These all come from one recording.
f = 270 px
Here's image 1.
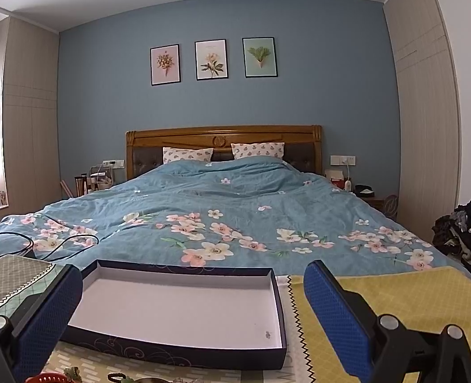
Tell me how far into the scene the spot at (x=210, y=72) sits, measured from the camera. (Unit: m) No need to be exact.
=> It's about 2.4 metres away.
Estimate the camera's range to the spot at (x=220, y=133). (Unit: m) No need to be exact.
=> Close to 2.4 metres.
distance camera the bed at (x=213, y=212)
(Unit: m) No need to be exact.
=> 1.1 metres.
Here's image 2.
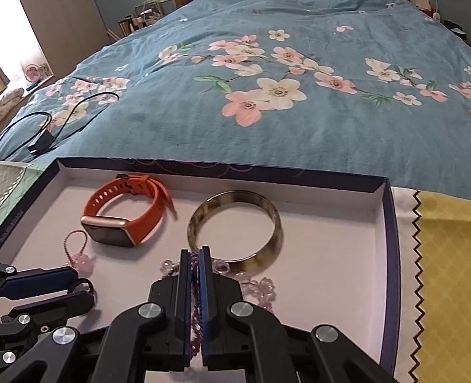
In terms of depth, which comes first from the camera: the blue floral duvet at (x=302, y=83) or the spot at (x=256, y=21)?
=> Closer: the blue floral duvet at (x=302, y=83)
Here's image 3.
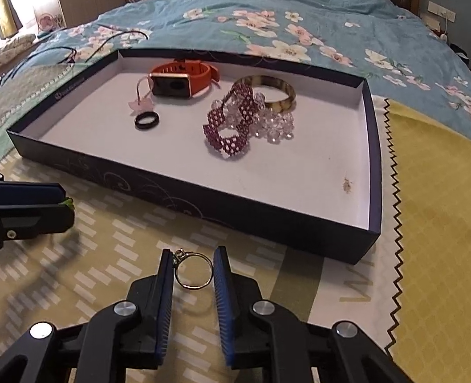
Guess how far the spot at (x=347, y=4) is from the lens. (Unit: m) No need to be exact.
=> Its depth is about 1.2 metres.
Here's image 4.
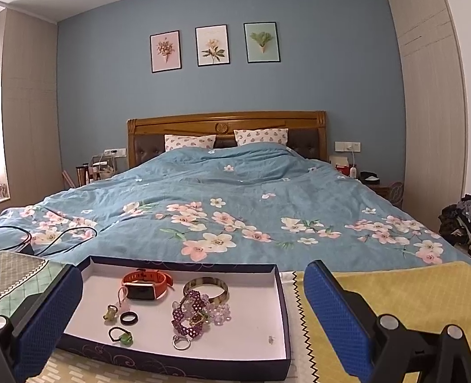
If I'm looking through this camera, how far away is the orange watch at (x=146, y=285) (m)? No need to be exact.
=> The depth is 0.3 metres.
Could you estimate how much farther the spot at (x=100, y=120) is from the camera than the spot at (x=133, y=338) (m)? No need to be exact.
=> The spot at (x=100, y=120) is 2.2 metres farther back.
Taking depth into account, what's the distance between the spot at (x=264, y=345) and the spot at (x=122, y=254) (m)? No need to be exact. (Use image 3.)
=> Roughly 0.1 metres in a straight line.
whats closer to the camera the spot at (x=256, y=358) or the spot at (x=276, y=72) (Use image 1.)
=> The spot at (x=256, y=358) is closest.
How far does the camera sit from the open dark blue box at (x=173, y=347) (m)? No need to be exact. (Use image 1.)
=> Depth: 0.2 metres.
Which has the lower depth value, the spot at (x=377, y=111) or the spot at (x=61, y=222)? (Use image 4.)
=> The spot at (x=61, y=222), I think.
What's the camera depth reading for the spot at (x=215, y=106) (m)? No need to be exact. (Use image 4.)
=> 2.4 metres or so.
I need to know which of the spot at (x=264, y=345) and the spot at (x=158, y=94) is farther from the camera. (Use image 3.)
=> The spot at (x=158, y=94) is further away.
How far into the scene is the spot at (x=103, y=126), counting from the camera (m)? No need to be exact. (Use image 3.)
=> Maybe 0.2 metres.
